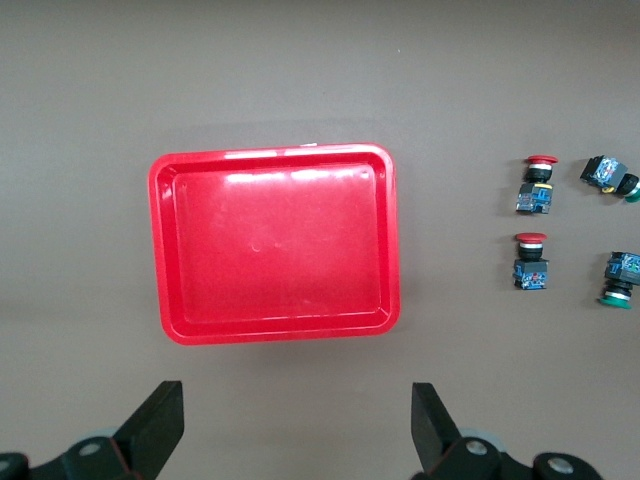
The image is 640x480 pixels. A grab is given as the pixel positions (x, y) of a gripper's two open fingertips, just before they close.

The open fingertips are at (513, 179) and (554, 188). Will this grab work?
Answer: Yes

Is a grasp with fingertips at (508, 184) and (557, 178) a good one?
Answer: Yes

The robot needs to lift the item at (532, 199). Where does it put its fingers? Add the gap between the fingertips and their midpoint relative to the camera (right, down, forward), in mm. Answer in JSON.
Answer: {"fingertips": [[527, 153], [534, 217]], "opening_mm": 89, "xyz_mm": [292, -83, 540]}

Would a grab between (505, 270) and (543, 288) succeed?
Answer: Yes

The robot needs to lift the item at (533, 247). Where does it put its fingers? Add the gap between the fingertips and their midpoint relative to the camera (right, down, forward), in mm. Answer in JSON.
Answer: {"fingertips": [[504, 256], [551, 262]], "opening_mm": 69, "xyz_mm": [294, 22, 553]}

